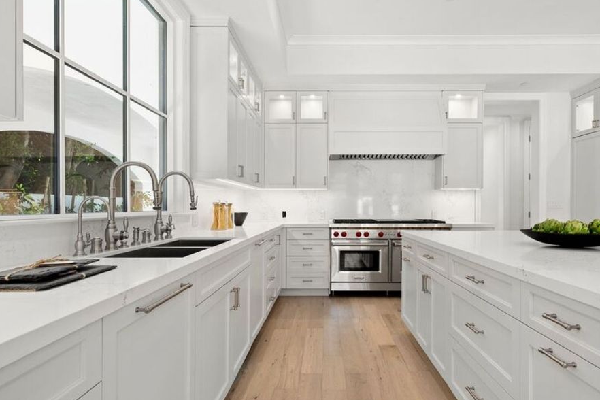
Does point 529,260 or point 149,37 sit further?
point 149,37

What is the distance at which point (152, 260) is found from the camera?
129cm

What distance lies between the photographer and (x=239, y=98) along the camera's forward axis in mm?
3217

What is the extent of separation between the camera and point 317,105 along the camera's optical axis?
14.4 feet

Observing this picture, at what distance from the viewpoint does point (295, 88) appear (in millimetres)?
4360

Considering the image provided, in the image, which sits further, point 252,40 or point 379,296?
point 379,296

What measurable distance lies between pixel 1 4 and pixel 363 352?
2.50m

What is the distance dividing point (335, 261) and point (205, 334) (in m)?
2.69

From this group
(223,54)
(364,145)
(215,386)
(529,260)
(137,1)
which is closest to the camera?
(529,260)

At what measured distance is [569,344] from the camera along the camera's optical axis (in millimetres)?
842

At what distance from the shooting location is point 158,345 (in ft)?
3.39

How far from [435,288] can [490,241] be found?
42 cm

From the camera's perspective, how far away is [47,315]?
64 cm

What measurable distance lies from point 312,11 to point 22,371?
11.6 feet

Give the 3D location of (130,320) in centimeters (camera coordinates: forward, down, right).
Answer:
(89, 31, -44)

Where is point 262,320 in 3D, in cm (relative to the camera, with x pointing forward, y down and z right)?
(276, 100, -30)

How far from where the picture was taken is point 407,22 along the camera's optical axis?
3489 mm

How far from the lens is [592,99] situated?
13.2ft

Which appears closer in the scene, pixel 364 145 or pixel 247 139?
pixel 247 139

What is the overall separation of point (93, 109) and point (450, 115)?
394 centimetres

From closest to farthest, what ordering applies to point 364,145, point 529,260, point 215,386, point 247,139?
point 529,260 → point 215,386 → point 247,139 → point 364,145

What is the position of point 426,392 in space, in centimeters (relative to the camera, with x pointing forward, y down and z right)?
(184, 112, 74)

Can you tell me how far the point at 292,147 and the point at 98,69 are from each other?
266cm
